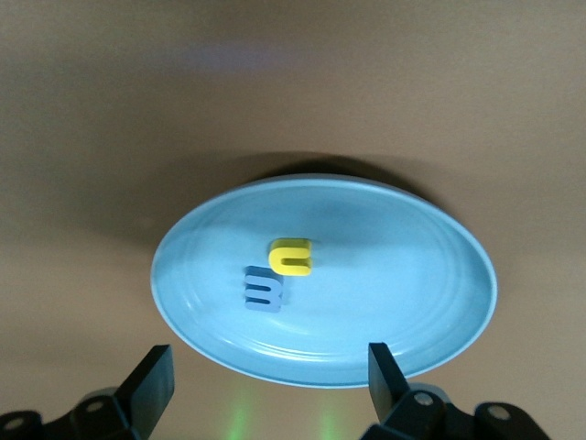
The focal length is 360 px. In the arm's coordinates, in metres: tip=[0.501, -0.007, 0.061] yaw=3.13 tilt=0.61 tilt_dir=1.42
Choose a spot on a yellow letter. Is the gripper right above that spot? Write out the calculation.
Yellow letter: at (290, 255)
Going straight down, the gripper lands at: (284, 266)
Error right in the picture: about 0.004 m
Error up in the picture: about 0.007 m
Picture right, in the arm's axes = (cos(yaw), sin(yaw)) = (cos(3.13), sin(3.13)) = (-1.000, 0.012)
Picture up, in the arm's axes = (-sin(yaw), cos(yaw)) = (-0.012, -1.000)
Move = error right * picture right + error up * picture up = 0.004 * (-1.000, 0.012) + 0.007 * (-0.012, -1.000) = (-0.004, -0.007) m
Goal = tip + move = (0.501, -0.007) + (-0.004, -0.007) = (0.497, -0.014) m
Length of the move = sqrt((-0.004)^2 + (-0.007)^2) = 0.008 m
Lined up (within 0.02 m)? 0.008 < 0.02, so yes
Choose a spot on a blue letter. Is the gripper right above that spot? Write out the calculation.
Blue letter: at (265, 289)
Going straight down, the gripper lands at: (284, 266)
Error right in the picture: about -0.013 m
Error up in the picture: about -0.027 m
Picture right, in the arm's axes = (cos(yaw), sin(yaw)) = (cos(3.13), sin(3.13)) = (-1.000, 0.012)
Picture up, in the arm's axes = (-sin(yaw), cos(yaw)) = (-0.012, -1.000)
Move = error right * picture right + error up * picture up = -0.013 * (-1.000, 0.012) + (-0.027) * (-0.012, -1.000) = (0.013, 0.027) m
Goal = tip + move = (0.501, -0.007) + (0.013, 0.027) = (0.514, 0.020) m
Length of the move = sqrt(0.013^2 + 0.027^2) = 0.030 m
Lined up (within 0.02 m)? 0.030 >= 0.02, so no
